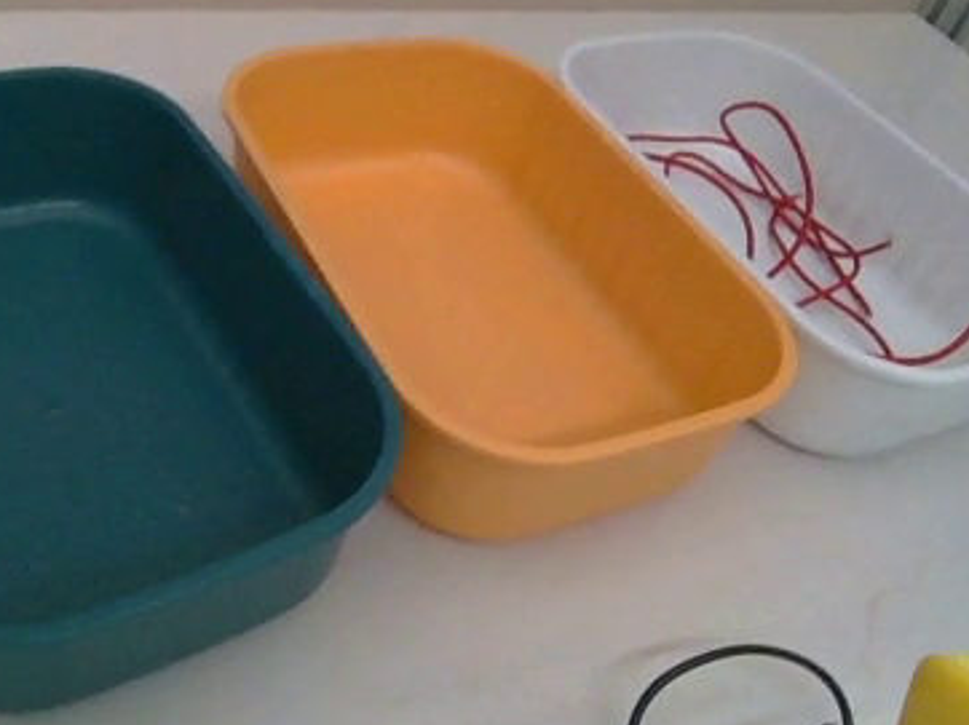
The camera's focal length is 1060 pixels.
Question: Looking at this image, is the orange bin located at (568, 335) placed to the right or the left of the white plastic bin located at (852, 405)?
Options: right | left
Answer: left

Question: In image coordinates, is the orange bin located at (568, 335) located right or left of the teal bin located at (97, 429)?
Options: left | right
Answer: right

Question: Picture the gripper moving 12 cm forward the way it points: would its fingertips end up short of the teal bin located at (97, 429)?
Options: Yes | No
Answer: Yes

